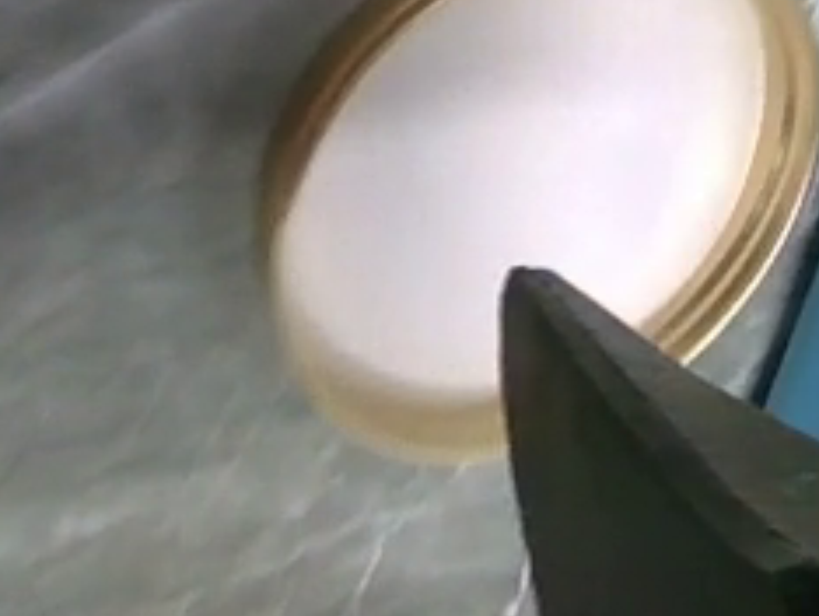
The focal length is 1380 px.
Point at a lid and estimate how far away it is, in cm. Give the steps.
Position in the image: (575, 92)
Edges: (275, 293), (806, 32)
Size in the image = √((806 - 275)² + (293 - 32)²) = 592 px
Real size ≈ 8.3 cm
Depth = focal length × real size / size in the image = 1380 × 8.3 / 592 = 19.3 cm
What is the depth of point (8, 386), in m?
0.18
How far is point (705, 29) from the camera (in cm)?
19.3
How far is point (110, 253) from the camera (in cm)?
17.7
